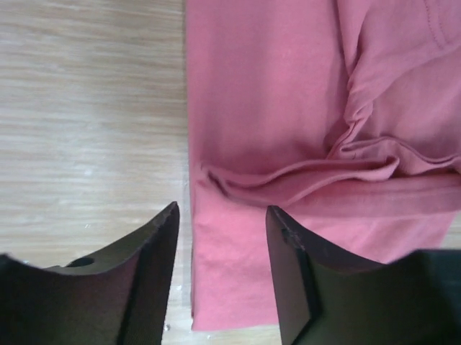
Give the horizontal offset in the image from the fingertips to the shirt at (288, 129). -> It's 4.5 cm right.
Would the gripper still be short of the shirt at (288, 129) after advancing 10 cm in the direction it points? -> no
